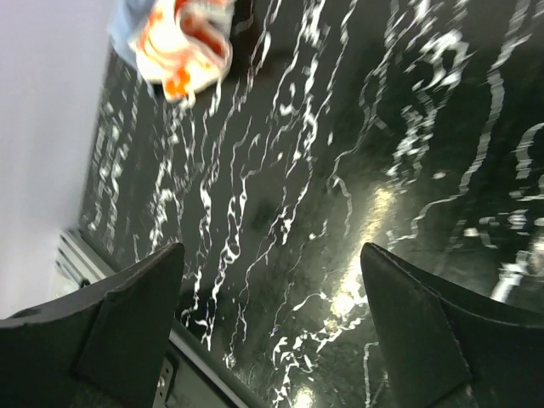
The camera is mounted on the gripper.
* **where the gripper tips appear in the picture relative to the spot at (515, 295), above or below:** above
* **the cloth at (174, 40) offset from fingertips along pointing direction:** 26.7 centimetres
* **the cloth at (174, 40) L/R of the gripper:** left
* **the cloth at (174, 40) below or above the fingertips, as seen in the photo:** above
